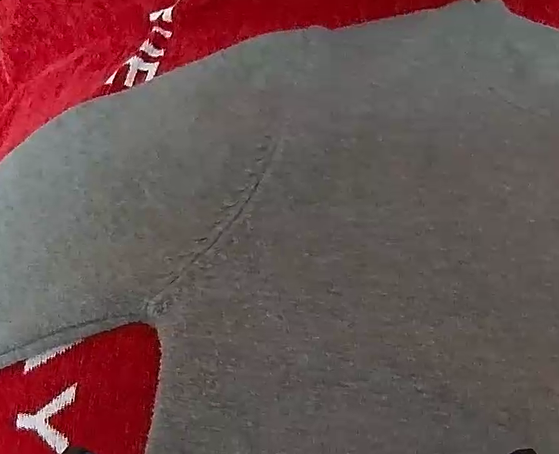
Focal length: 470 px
**Which one is farther, camera-wise: the spot at pixel (173,191) or the spot at pixel (302,453)?**
the spot at pixel (173,191)

**How far does the spot at pixel (392,355) lie from the point of view of this shot (inches)?**
about 6.5 in

**Out of the spot at pixel (102,69) and the spot at pixel (197,362), which one is the farther away?**
the spot at pixel (102,69)

**What is the depth value of the spot at pixel (499,203) (inches)?**
about 7.5 in

**If you stretched a string from the spot at pixel (95,231) straight to the spot at pixel (102,69), how long would it be (inches)?**
about 5.7 in

**How far away does the spot at pixel (95,231) sit from the point where this was shot (inches)?**
about 8.1 in

**In the actual world, the spot at pixel (392,355) is how far from the spot at pixel (173,191) (inches)?**
about 4.7 in

